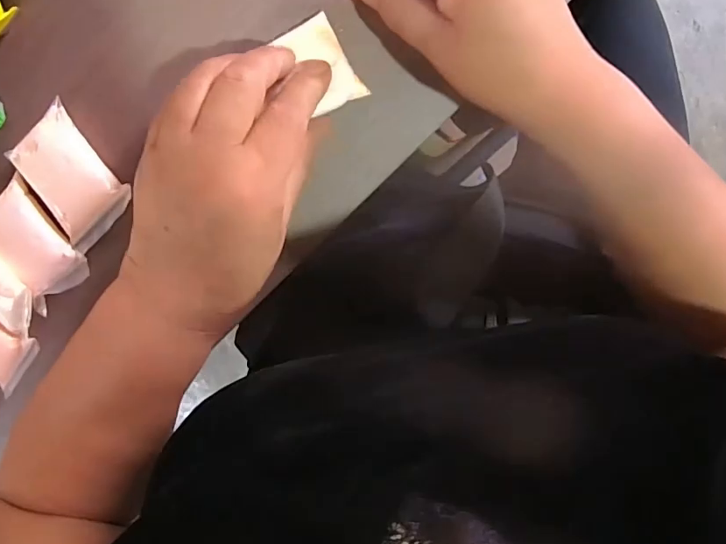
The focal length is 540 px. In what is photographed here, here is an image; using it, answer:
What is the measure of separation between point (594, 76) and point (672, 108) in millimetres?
270

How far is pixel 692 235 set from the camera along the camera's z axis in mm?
238

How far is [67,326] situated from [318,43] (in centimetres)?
22.6

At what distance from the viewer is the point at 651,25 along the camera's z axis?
1.384 feet

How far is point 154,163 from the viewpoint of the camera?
0.740ft

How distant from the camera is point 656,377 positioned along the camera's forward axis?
21.3cm

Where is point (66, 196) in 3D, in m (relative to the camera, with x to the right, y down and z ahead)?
(-0.167, -0.037, 0.267)

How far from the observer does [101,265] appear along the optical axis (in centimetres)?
28.5

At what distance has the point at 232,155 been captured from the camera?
222 mm

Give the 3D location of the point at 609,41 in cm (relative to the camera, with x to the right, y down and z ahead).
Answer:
(22.9, -20.9, 42.8)

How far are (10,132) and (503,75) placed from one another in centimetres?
27.3

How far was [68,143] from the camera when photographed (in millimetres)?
257

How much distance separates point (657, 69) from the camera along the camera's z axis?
421 mm

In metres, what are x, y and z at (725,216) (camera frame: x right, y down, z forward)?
(0.190, -0.022, 0.235)

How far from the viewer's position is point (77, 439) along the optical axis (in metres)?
0.239
